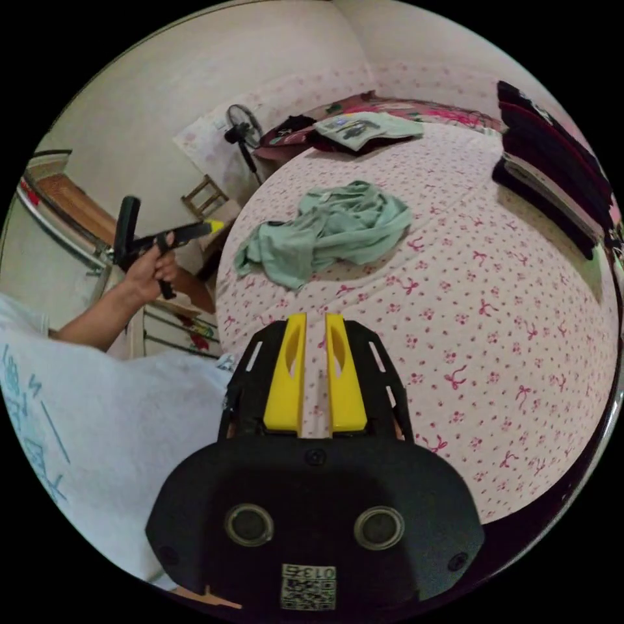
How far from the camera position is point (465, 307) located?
0.664 ft

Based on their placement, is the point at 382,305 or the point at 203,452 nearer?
the point at 203,452

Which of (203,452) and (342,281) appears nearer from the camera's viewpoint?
(203,452)

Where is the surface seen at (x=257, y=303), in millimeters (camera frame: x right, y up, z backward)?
(-107, 26, -343)

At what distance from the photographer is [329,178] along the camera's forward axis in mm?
435

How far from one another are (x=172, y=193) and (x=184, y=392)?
1.88 meters

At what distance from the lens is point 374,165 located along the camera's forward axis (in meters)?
0.40

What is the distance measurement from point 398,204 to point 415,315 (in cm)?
19.9

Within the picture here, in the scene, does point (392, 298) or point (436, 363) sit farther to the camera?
point (392, 298)

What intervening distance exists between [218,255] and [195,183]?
0.77m

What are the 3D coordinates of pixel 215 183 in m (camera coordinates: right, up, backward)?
(-0.895, 1.227, -1.273)

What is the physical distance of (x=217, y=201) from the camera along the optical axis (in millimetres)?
1419

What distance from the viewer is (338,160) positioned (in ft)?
1.54

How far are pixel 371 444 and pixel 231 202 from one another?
185.3 cm

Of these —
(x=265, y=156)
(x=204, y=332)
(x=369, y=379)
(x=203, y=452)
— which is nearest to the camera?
(x=203, y=452)

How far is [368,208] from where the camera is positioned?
26.2 centimetres

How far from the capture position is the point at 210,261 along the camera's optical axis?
173.9 centimetres

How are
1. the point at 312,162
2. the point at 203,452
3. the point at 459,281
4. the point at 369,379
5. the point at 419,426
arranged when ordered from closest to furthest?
the point at 203,452 → the point at 369,379 → the point at 419,426 → the point at 459,281 → the point at 312,162

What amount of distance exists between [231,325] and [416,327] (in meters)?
0.33

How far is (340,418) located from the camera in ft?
0.20

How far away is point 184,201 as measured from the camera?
124.9 centimetres

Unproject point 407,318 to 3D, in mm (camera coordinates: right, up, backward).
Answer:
(130, -2, -231)

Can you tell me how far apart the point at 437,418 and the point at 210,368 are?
1.160ft
